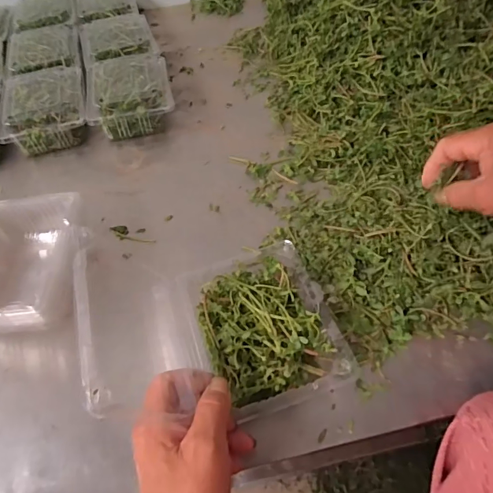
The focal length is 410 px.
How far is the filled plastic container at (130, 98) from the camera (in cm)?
57.3
